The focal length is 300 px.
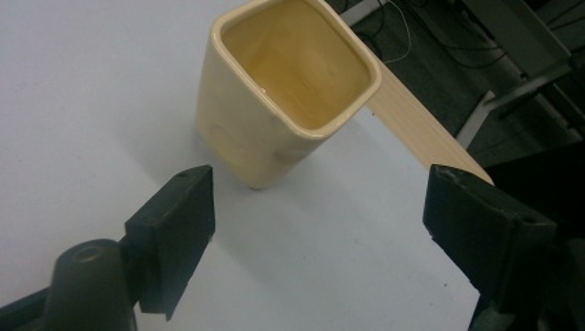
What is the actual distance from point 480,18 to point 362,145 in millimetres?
1517

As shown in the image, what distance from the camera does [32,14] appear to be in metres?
0.227

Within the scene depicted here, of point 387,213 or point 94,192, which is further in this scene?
point 387,213

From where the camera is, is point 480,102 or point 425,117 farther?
point 480,102

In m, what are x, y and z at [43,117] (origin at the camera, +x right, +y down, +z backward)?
(-0.171, -0.032, -0.205)

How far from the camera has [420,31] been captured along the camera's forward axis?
162.0 centimetres

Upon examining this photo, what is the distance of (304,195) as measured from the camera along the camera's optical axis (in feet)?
0.841

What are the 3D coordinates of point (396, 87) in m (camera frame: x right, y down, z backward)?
(0.131, -0.097, -0.373)

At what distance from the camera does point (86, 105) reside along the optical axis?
218mm

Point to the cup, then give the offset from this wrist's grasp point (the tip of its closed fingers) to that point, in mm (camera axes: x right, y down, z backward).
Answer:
[282, 88], offset (-17, -67, -126)

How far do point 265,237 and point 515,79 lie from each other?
7.103ft

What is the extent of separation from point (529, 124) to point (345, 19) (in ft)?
3.723

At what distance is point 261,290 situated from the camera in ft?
0.718

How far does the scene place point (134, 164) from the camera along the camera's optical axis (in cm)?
21.5

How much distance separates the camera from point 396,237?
0.276m

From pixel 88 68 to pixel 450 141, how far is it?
38.8cm

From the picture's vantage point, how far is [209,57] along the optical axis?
0.153m

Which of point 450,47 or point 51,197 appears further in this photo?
point 450,47
